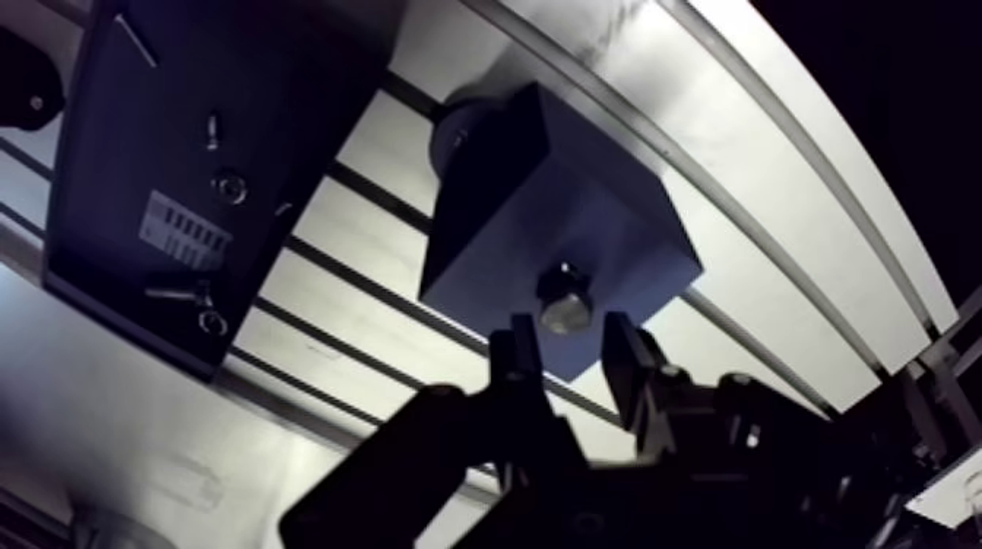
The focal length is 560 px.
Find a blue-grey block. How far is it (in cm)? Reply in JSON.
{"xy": [550, 200], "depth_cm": 17.5}
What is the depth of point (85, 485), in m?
0.455
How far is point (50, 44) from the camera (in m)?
0.203
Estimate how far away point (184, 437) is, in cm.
37.4
